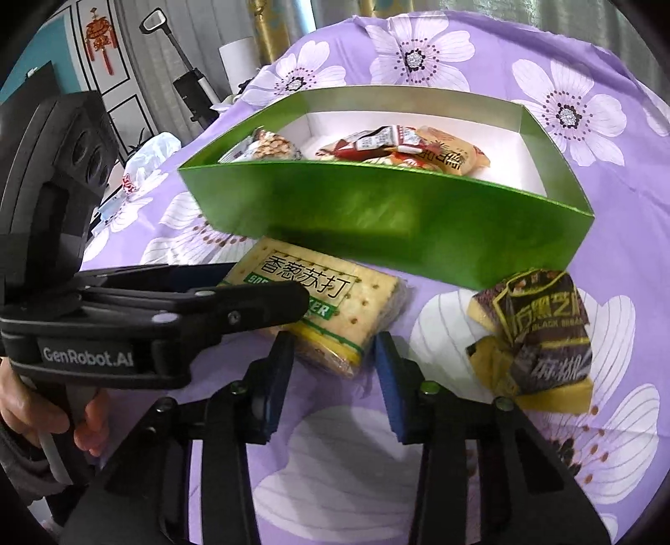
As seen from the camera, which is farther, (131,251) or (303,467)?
(131,251)

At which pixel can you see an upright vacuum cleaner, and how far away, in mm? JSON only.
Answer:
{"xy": [191, 84], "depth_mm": 859}

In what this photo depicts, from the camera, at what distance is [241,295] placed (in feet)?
0.30

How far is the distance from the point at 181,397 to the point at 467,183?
0.18 m

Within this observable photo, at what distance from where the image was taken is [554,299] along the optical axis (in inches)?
2.71

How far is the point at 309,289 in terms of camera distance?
0.14 meters

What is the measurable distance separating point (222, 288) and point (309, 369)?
0.06 m

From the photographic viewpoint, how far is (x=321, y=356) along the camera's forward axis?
0.381ft

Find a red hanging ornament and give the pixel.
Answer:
[100,37]

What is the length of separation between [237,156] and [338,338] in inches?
7.22

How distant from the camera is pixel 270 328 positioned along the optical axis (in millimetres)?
128

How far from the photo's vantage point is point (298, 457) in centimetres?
9.5

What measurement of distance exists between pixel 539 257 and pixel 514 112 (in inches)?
7.79

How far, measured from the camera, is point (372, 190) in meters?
0.12

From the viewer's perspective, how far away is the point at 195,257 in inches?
7.83

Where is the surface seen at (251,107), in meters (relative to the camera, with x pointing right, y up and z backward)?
(-0.186, 0.364, -0.455)

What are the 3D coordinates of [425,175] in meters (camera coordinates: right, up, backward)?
(0.036, 0.040, -0.096)

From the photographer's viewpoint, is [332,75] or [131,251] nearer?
[131,251]

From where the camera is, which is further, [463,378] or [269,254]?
[269,254]
